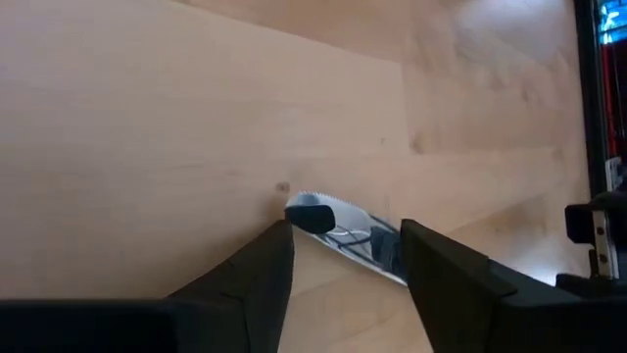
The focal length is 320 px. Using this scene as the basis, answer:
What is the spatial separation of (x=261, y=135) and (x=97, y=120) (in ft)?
0.132

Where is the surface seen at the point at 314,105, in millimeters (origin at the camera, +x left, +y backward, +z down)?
(0, -107, -25)

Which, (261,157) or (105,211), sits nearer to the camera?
(105,211)

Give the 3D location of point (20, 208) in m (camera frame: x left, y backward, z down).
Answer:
(0.057, -0.060, 0.005)

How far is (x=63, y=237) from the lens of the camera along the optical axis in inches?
2.54

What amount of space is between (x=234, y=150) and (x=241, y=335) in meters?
0.049

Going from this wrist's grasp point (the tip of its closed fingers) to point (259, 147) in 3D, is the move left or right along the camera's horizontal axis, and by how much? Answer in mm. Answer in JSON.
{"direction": "left", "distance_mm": 27}

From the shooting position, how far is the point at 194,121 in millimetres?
82

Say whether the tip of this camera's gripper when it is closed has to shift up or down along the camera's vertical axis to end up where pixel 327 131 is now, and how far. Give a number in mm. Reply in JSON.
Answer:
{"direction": "up", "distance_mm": 36}

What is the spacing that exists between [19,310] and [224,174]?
55mm

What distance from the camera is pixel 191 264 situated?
82 millimetres

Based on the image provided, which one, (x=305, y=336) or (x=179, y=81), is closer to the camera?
(x=179, y=81)

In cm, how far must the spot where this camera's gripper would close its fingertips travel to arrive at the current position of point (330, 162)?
2.6

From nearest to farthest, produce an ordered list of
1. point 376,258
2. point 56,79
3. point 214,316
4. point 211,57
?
point 214,316
point 56,79
point 211,57
point 376,258

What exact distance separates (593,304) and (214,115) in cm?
8.4

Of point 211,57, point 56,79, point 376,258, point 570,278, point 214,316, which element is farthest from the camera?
point 570,278

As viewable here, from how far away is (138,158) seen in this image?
0.241 ft

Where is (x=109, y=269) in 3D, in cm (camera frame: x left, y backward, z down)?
(4.6, -7.0, 2.0)

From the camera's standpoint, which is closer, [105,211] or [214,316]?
[214,316]

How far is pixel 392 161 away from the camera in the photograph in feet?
0.439

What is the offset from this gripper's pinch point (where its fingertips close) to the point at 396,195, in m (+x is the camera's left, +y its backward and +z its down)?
(-0.024, -0.025, -0.012)

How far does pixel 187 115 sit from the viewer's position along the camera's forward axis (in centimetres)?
8.1

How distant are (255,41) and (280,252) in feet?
0.202

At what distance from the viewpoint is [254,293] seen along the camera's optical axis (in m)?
0.063

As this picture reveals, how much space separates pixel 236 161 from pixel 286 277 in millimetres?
37

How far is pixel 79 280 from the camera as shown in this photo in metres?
0.066

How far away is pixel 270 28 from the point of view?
0.321 ft
